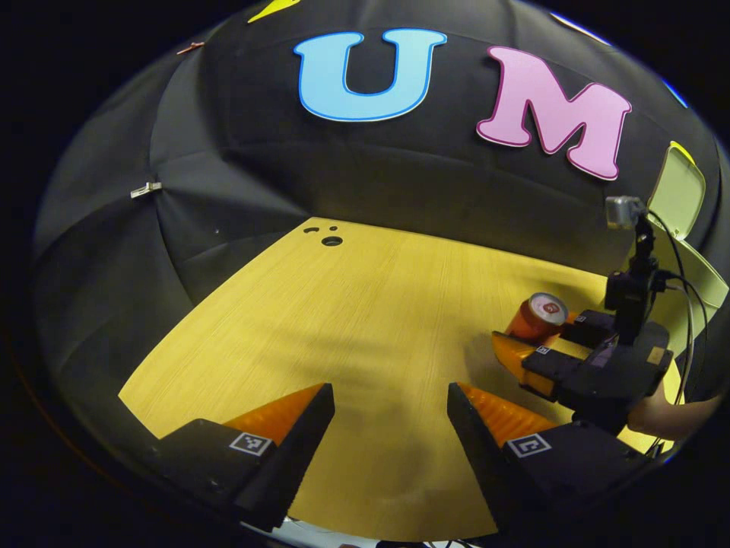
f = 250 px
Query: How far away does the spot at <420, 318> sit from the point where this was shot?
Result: 39.0 cm
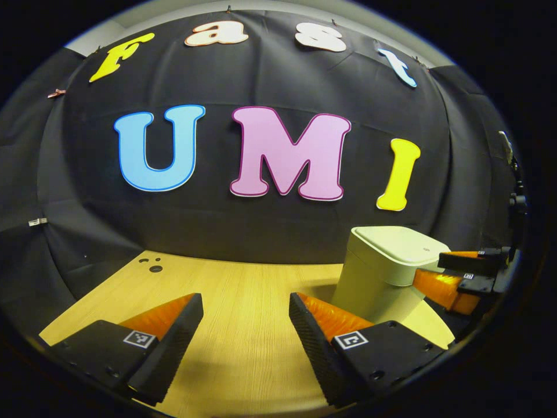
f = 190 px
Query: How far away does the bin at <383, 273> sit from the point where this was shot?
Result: 24.6 cm
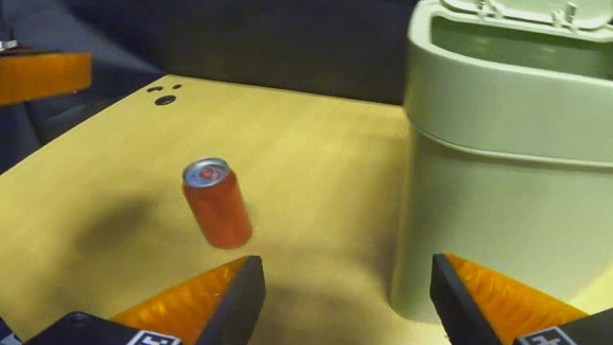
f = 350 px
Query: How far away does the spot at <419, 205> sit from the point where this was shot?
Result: 19.4 cm
